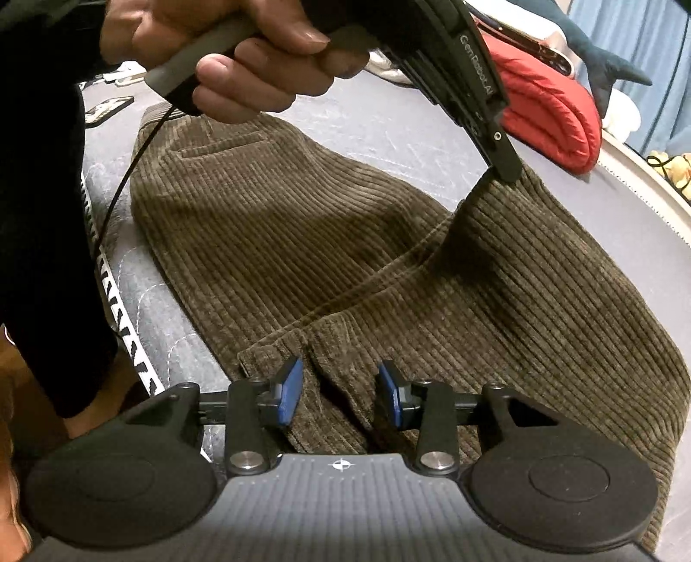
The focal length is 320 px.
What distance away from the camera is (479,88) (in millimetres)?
113

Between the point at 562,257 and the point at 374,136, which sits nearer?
the point at 562,257

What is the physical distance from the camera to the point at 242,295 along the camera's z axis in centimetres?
20.5

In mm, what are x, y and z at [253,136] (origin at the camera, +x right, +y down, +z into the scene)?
(-94, -162, 300)

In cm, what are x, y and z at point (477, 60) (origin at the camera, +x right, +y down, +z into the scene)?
(5.8, -10.0, 10.4)

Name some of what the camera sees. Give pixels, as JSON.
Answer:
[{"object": "cable", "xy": [129, 171]}]

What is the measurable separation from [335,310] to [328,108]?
1.683ft

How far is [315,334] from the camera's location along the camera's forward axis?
0.604ft

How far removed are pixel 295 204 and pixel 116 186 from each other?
0.740 feet

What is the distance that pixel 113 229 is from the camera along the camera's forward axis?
0.242m

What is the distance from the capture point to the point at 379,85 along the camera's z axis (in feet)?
2.675

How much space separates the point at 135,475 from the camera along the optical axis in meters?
0.045

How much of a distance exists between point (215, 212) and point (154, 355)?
0.122 metres

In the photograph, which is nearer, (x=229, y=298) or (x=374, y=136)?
(x=229, y=298)

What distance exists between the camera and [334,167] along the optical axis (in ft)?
0.965

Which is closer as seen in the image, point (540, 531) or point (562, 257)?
point (540, 531)

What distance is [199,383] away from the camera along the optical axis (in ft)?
0.572

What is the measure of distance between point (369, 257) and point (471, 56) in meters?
0.154
